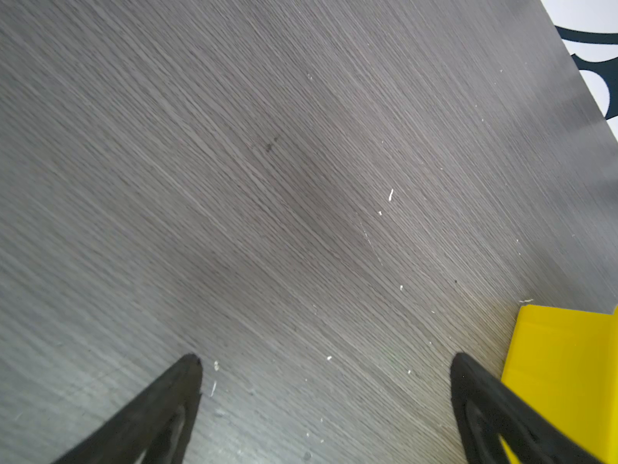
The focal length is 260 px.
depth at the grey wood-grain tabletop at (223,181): 15.2cm
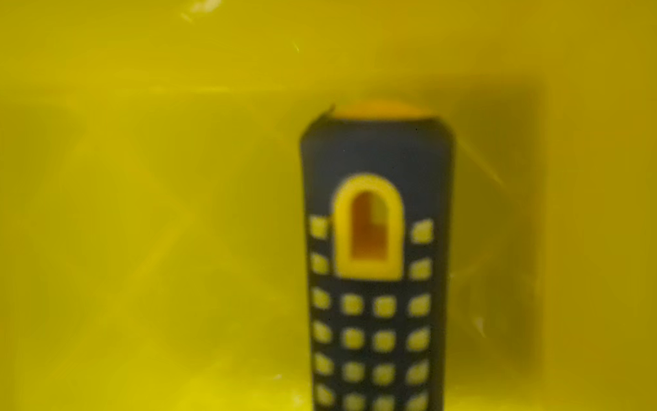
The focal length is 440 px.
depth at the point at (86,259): 13.4cm
